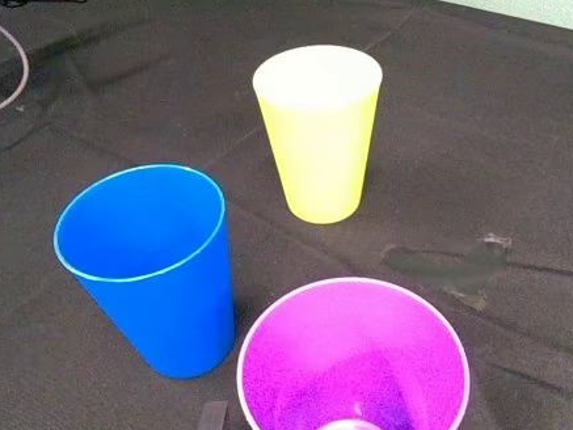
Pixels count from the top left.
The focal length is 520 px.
Input: Range to the surface at [161, 173] in inches? Round it. Return JSON.
Output: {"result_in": 9}
Input: What's the distance to the surface at [198, 133] from the camera position in inches? Round it. Return JSON.
Output: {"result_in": 15}
Input: Tell me the distance from the viewpoint to the surface at [217, 175]. Measure in inches. Round it. Return JSON.
Output: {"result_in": 14}
Input: How far is the surface at [332, 261] from where the picture was taken in inches? Round it. Return JSON.
Output: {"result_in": 11}
Input: Depth estimate for the surface at [249, 323], please. Measure in inches. Round it. Return JSON.
Output: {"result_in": 10}
